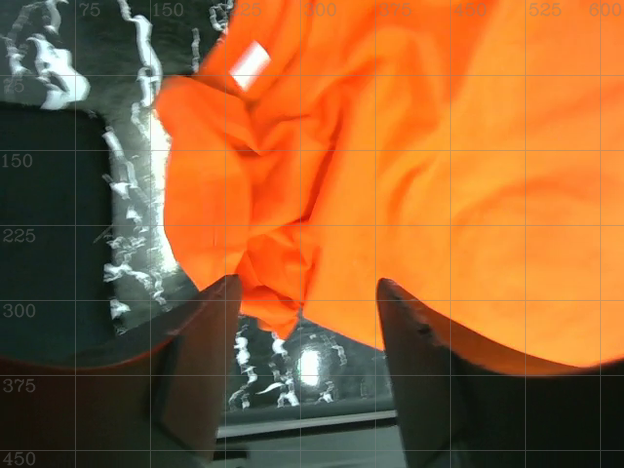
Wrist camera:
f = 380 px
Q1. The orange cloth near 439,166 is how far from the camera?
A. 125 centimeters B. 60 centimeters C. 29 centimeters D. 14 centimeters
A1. C

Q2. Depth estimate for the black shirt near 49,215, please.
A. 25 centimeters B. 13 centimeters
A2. A

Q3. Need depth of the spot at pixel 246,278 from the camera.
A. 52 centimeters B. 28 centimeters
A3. B

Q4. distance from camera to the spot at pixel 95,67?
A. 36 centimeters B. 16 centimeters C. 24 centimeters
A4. C

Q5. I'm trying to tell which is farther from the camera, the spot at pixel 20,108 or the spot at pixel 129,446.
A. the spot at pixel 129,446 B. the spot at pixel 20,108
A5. B

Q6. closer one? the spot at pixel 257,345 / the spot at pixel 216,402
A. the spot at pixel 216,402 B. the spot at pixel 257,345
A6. A

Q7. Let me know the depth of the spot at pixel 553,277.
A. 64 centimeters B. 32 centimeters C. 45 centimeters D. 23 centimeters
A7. B

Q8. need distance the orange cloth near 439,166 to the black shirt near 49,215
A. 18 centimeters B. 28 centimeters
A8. B

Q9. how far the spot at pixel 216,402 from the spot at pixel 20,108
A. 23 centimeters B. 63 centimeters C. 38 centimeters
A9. A

